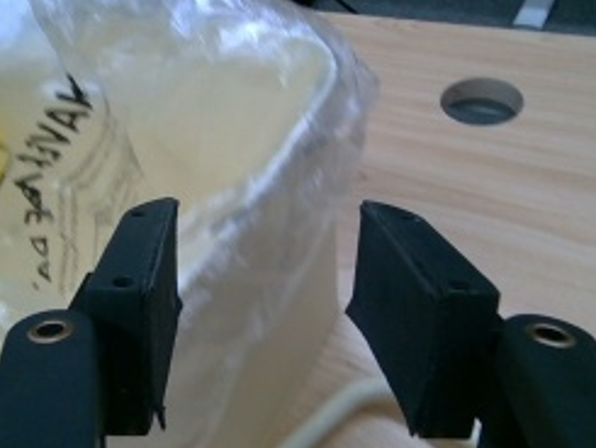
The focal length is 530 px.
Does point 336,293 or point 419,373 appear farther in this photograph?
point 336,293

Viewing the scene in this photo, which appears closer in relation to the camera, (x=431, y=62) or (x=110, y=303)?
(x=110, y=303)

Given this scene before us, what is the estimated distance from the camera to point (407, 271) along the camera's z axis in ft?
0.271

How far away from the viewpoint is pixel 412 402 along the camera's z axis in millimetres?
82

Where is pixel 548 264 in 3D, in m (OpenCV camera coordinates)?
(0.123, 0.020, 0.283)

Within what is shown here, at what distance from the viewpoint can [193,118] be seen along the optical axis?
0.191 m

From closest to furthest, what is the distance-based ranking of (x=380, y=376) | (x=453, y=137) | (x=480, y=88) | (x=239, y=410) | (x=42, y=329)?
(x=42, y=329), (x=239, y=410), (x=380, y=376), (x=453, y=137), (x=480, y=88)

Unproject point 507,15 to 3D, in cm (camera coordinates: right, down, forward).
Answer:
(56.4, -56.9, 151.1)

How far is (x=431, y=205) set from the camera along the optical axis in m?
0.315

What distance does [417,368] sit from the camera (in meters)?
0.080

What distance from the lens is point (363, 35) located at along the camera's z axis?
1.414ft

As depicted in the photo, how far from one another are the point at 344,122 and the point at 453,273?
9.7cm

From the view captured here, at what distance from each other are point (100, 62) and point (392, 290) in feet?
0.481

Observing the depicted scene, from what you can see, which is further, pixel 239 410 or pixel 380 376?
pixel 380 376

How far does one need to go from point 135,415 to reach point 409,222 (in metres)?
0.054

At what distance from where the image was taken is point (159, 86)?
0.190m

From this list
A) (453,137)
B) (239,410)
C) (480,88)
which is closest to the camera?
(239,410)

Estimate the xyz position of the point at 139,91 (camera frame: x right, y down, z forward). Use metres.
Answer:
(-0.059, -0.049, 0.189)

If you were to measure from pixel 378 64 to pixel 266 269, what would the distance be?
11.52 inches

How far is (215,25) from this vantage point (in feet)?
0.600

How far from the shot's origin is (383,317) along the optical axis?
0.300ft

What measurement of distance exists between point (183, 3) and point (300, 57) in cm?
5.0
